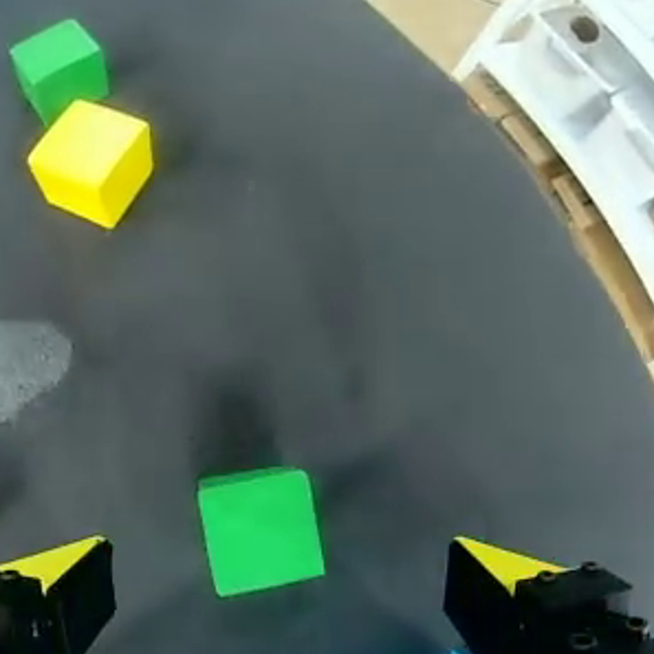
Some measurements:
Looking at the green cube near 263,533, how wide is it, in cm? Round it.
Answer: I'd estimate 3 cm.
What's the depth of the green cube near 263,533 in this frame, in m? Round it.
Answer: Maybe 0.12 m.
